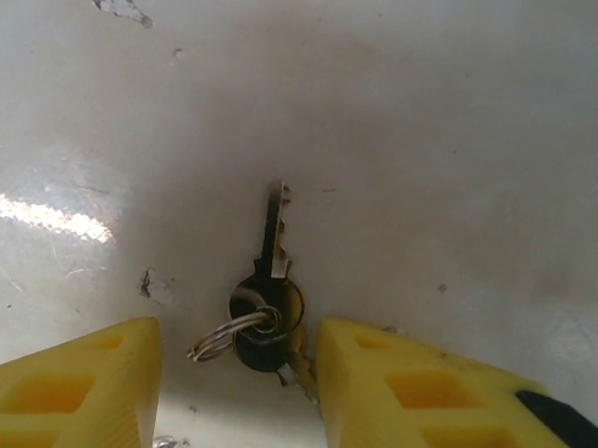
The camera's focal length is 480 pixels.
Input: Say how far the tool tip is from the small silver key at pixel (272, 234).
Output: Approximately 2.3cm
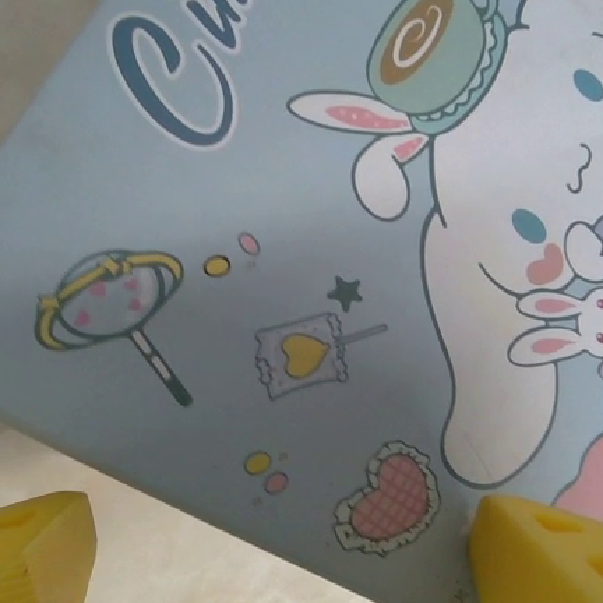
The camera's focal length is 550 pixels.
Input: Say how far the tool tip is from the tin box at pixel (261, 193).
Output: Approximately 5.5cm
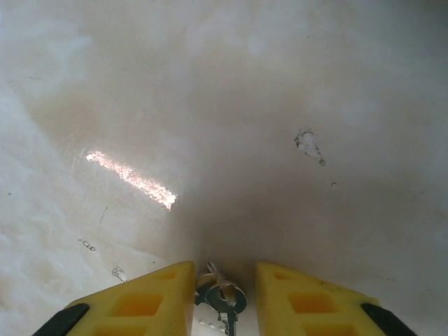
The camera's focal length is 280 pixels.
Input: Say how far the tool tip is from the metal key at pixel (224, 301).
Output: Approximately 0.9cm
